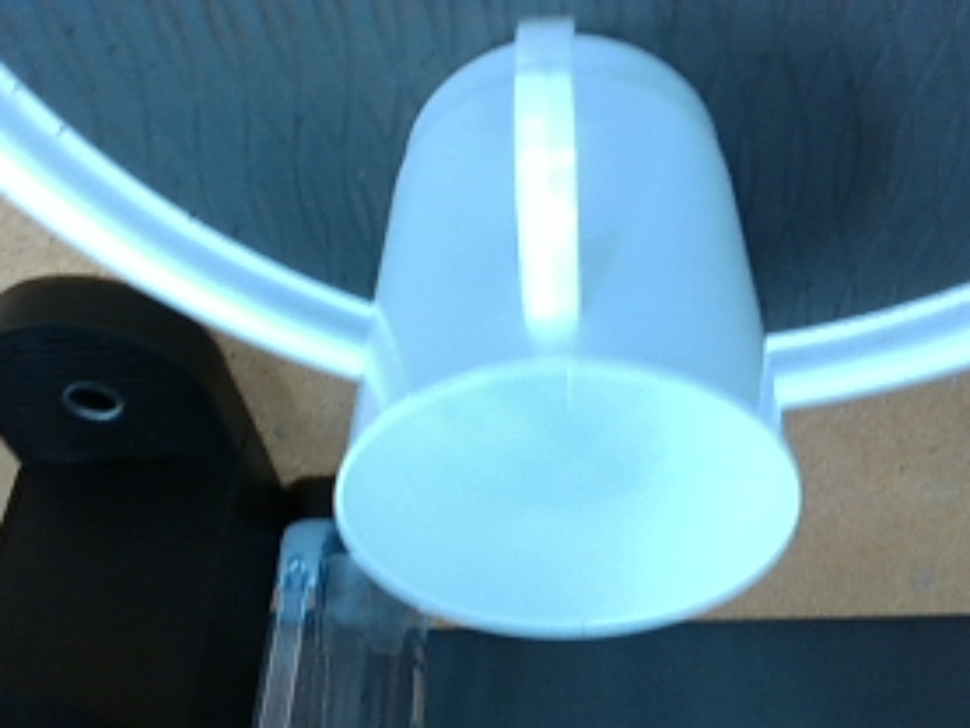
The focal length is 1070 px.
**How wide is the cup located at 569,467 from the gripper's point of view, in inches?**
2.5 inches

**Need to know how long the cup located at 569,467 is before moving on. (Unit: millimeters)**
107 millimeters

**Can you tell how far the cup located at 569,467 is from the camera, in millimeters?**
213 millimeters

